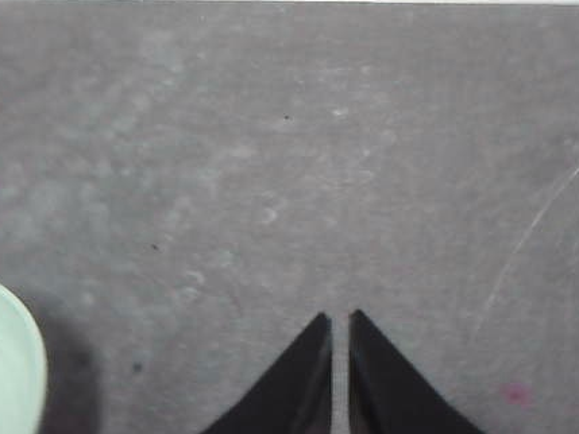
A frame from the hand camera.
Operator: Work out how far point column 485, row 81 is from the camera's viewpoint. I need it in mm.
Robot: Estimated at 491 mm.
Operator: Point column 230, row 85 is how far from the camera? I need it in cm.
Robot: 51.0 cm from the camera.
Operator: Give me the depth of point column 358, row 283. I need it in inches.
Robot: 12.1 in from the camera.
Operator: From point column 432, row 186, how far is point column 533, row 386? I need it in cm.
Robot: The distance is about 15.2 cm.
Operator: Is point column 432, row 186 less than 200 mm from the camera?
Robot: no
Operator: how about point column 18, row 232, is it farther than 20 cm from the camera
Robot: yes
